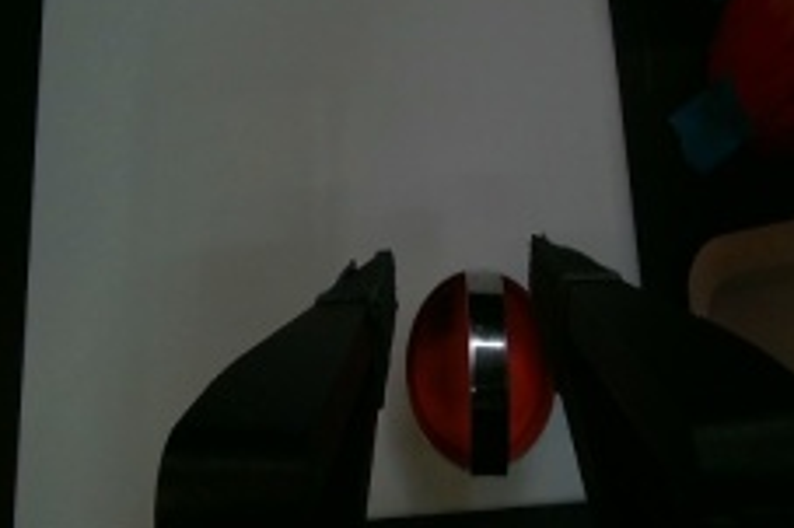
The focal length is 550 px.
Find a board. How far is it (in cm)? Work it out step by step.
Pixel: (267, 75)
Endpoints: (36, 153), (624, 153)
Size in the image = 624 − 36 = 588 px
Actual size ≈ 25.3 cm
Depth = focal length × actual size / size in the image = 550 × 25.3 / 588 = 23.7 cm
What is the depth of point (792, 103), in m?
0.21
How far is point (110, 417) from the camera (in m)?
0.22
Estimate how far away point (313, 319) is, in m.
0.10
